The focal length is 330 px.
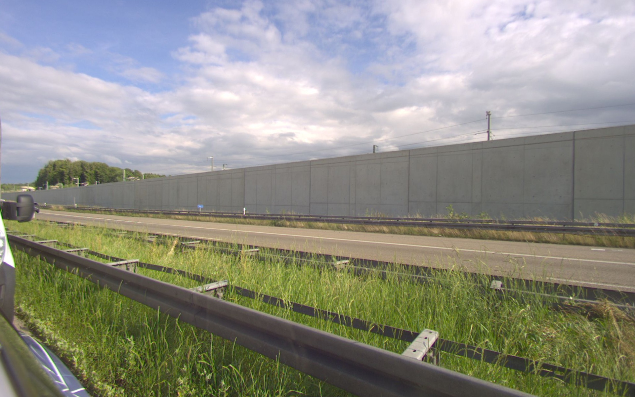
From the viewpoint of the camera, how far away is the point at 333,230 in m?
22.0

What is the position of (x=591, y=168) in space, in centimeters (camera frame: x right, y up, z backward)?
(1568, 155, -1852)

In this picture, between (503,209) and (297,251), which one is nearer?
(297,251)

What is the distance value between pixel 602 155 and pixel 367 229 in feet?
44.2

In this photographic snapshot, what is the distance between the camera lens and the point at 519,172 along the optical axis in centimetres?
2073

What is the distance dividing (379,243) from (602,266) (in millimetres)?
6828

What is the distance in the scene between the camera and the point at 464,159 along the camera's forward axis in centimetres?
2283

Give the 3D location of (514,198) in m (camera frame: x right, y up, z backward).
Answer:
(12.79, -0.03, -20.90)

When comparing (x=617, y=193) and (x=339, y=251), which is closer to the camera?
(x=339, y=251)

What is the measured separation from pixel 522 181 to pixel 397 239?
1073cm

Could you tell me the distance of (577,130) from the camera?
19.0 meters

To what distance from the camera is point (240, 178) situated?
3869 cm

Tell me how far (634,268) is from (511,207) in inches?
533

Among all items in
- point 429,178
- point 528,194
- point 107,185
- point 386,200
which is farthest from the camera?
point 107,185

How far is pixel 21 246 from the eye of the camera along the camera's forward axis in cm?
710

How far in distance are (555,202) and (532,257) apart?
40.5 feet

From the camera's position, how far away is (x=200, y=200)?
44055mm

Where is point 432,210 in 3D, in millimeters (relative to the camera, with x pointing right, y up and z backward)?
(8785, -927, -24231)

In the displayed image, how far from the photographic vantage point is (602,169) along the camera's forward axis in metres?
18.2

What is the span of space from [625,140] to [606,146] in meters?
0.80

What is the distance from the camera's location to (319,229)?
22736mm

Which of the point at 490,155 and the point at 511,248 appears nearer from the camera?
the point at 511,248

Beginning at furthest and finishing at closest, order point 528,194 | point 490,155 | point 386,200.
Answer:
point 386,200 → point 490,155 → point 528,194
